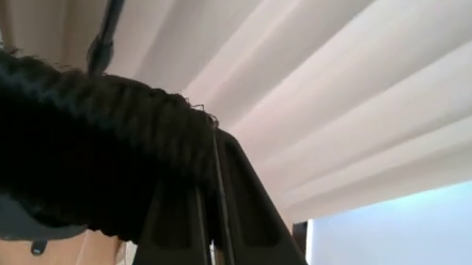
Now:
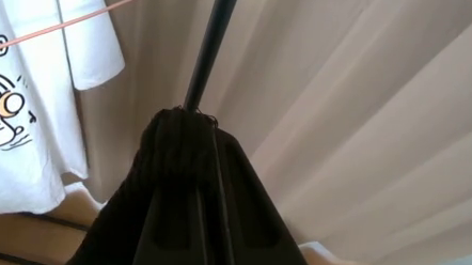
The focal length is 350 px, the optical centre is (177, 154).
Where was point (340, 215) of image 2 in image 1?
[261, 161]
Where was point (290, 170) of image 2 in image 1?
[220, 110]
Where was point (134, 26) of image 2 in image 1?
out of view
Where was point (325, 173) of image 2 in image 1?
[251, 117]
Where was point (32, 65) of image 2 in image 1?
out of view
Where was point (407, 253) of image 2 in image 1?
[314, 203]
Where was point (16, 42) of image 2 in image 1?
out of view
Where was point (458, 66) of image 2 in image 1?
[386, 20]
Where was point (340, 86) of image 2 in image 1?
[277, 25]
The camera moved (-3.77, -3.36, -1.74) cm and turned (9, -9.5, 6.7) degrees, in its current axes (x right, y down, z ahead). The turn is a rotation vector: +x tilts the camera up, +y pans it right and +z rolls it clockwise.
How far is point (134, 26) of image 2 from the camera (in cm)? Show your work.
Match in image 1: out of view, so can't triangulate
Depth: about 66.2 cm
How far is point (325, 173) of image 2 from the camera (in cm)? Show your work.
Match in image 1: (251, 117)
Lens distortion: small
With the camera's turn undone = (251, 117) rotated by (-9, 9.5, -6.7) degrees = (312, 159)
Parallax in y = 159 - 173 = -14 px
Pixels from centre = 159 - 154 = 5 px
Depth = (focal length * move down - pixels from centre * move ahead) / parallax = (350 * (-3.36) - 5 * (-1.74)) / (-14) = (-1176 - (-8.7)) / (-14) = -1167.3 / (-14) = 83.4 cm
